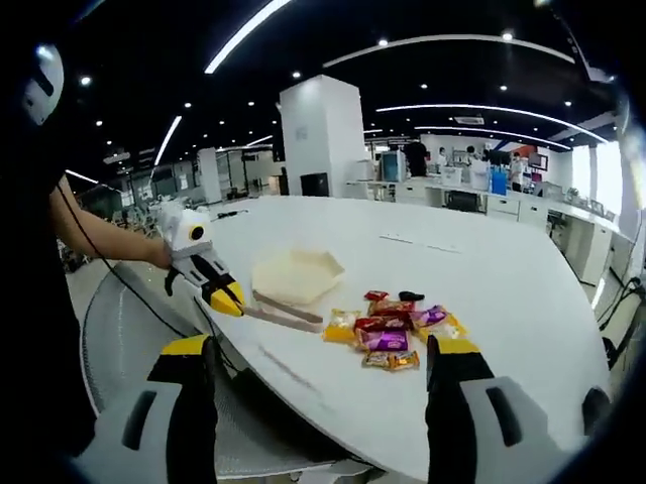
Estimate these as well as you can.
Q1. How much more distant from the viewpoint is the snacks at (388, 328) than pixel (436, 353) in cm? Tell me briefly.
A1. Around 21.5 cm deeper.

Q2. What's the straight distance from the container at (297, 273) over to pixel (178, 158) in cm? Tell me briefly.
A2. Somewhere around 674.0 cm.

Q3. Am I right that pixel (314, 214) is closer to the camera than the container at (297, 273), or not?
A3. no

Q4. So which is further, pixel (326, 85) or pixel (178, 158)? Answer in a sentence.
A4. My answer is pixel (178, 158).

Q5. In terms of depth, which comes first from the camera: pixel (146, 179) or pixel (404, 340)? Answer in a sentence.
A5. The closer one is pixel (404, 340).

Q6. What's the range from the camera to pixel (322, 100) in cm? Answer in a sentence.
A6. Pixel (322, 100) sits about 273.1 cm away.

